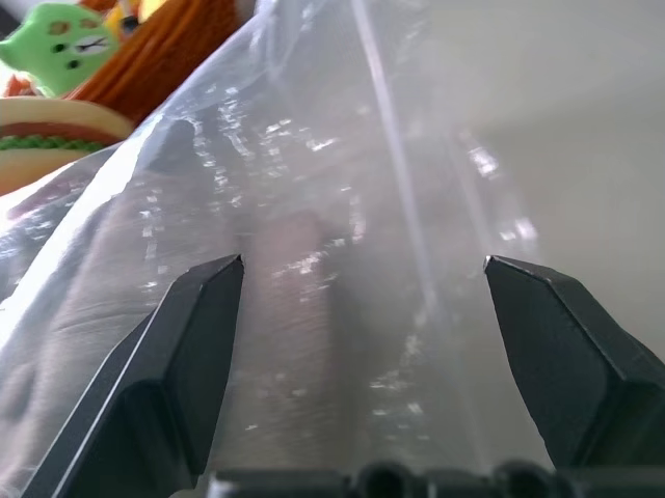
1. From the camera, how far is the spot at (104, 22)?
about 278 mm
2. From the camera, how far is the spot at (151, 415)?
about 60 mm
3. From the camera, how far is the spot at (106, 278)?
about 109 mm
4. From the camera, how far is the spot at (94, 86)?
about 241 mm
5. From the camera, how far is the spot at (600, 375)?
about 62 mm
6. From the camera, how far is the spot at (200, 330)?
about 70 mm
